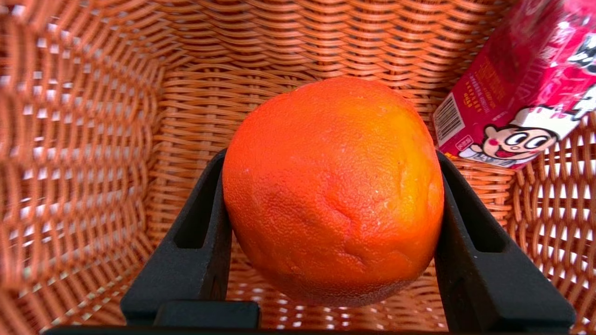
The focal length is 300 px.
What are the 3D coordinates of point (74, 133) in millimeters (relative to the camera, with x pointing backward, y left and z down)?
(-138, 104, -17)

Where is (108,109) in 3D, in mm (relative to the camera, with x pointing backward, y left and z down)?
(-154, 99, -31)

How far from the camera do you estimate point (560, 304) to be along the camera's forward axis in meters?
0.064

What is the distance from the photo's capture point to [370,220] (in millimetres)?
75

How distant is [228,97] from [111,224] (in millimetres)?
96

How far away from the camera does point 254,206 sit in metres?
0.083

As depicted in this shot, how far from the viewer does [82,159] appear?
143mm

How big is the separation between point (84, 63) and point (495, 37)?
0.627ft

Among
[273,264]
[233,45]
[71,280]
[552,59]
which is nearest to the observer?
[273,264]

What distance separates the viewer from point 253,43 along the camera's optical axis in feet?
0.550

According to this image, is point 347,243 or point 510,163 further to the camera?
point 510,163

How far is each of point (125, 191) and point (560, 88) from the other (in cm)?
20.7

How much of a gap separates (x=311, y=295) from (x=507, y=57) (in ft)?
0.421

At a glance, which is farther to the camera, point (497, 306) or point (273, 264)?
point (273, 264)

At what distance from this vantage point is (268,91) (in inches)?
7.30

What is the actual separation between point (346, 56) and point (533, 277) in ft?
0.458

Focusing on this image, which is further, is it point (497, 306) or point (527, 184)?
point (527, 184)

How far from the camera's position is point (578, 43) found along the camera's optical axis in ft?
0.345

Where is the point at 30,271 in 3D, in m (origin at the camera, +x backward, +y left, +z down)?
(-0.121, 0.109, 0.042)

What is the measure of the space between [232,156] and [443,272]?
0.073 metres

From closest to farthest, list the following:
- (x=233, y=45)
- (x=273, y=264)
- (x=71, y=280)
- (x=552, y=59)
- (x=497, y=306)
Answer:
(x=497, y=306), (x=273, y=264), (x=552, y=59), (x=71, y=280), (x=233, y=45)

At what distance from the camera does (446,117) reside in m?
0.167

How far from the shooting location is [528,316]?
6.1 cm
